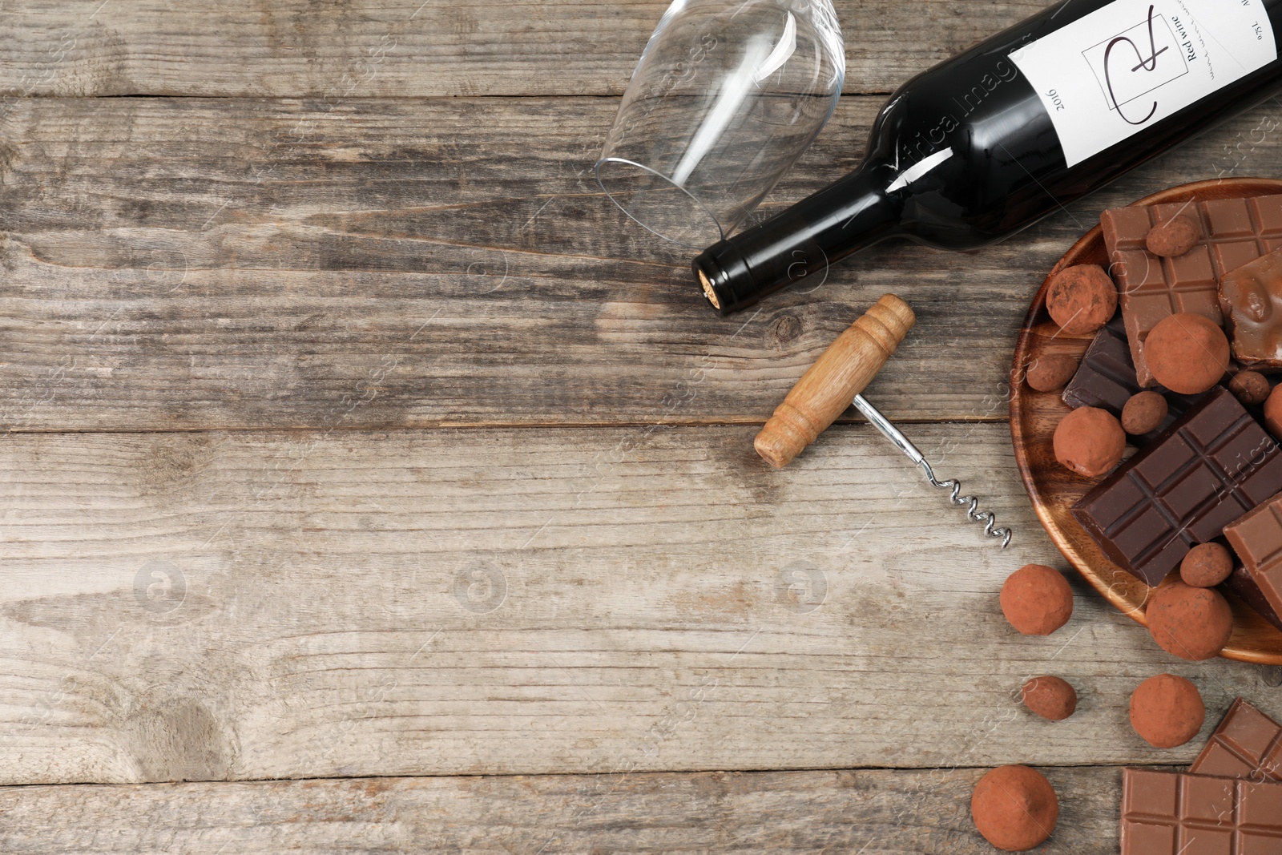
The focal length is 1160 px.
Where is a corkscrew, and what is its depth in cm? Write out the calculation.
Pixel: (846, 389)
Endpoints: (816, 363), (1005, 545)
Size in pixels = sqrt((1005 - 816)^2 + (545 - 363)^2) = 262 px
Real size ≈ 12.7 cm
Depth = focal length * real size / size in pixels = 1160 * 12.7 / 262 = 56.2 cm
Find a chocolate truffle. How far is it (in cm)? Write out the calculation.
Pixel: (1187, 352)
Endpoints: (1149, 335), (1226, 371)
Size in pixels = sqrt((1226 - 1149)^2 + (371 - 335)^2) = 85 px
Real size ≈ 3.8 cm
Depth = focal length * real size / size in pixels = 1160 * 3.8 / 85 = 51.9 cm
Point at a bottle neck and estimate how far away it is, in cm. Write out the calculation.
Pixel: (800, 239)
Endpoints: (705, 291), (888, 196)
Size in pixels = sqrt((888 - 705)^2 + (291 - 196)^2) = 206 px
Real size ≈ 9.7 cm
Depth = focal length * real size / size in pixels = 1160 * 9.7 / 206 = 54.6 cm
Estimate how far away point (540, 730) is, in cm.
56.6
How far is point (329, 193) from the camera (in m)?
0.604
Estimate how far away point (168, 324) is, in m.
0.593
